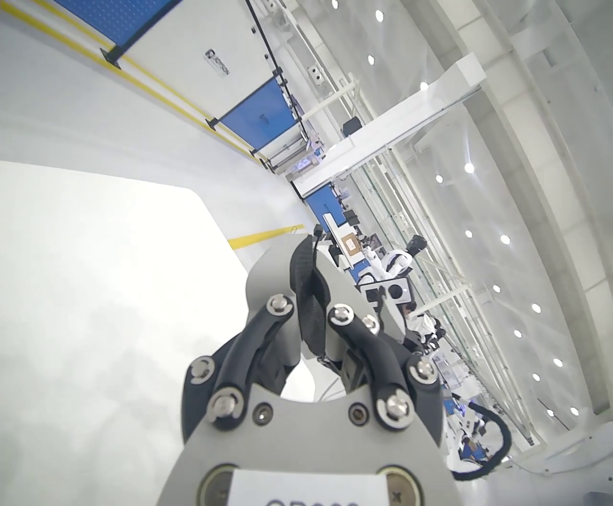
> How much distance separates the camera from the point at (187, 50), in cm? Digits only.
190.6
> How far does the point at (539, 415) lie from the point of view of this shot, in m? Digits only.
4.609
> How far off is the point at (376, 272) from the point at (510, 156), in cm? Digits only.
286.9
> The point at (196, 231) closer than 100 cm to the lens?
yes
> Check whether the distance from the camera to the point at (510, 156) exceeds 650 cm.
no
